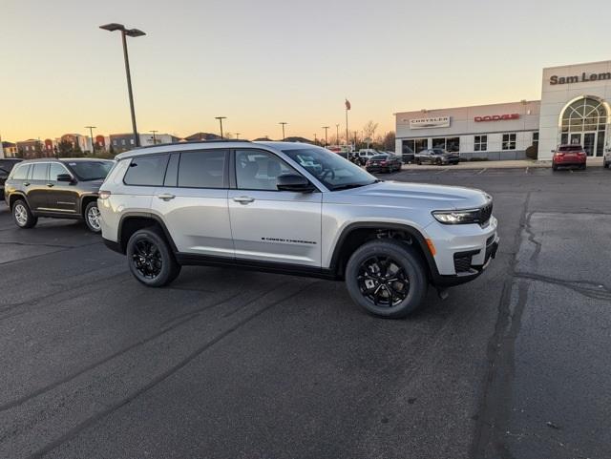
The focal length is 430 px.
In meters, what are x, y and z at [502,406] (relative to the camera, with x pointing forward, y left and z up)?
(2.85, -1.32, -1.19)

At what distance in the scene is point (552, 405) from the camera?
2.85 metres

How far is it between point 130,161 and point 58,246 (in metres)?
4.42

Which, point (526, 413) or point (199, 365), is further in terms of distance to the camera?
point (199, 365)

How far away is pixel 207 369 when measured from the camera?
3.53m

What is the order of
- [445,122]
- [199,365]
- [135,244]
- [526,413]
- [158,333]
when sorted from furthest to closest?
[445,122] > [135,244] > [158,333] > [199,365] > [526,413]

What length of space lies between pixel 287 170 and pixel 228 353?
2044 mm

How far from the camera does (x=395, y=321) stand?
4.34 meters

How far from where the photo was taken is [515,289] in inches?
201

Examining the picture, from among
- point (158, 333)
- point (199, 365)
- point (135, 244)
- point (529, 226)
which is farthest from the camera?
point (529, 226)

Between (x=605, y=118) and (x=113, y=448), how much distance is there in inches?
1722

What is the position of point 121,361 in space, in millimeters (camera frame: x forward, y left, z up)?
(3754, 1617, -1159)

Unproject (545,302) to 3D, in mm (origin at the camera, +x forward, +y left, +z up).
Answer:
(4629, -2604, -797)

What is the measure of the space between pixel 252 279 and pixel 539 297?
359 centimetres

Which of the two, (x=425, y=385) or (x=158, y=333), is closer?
(x=425, y=385)

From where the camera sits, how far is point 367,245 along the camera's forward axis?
14.3 ft

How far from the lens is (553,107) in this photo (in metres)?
37.0

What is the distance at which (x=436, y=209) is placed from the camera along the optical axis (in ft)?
13.2

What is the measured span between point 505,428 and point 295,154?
11.1 feet

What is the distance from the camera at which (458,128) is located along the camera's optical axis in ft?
160

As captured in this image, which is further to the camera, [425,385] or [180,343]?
[180,343]

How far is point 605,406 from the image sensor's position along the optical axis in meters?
2.82

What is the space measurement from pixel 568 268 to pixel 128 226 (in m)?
6.11
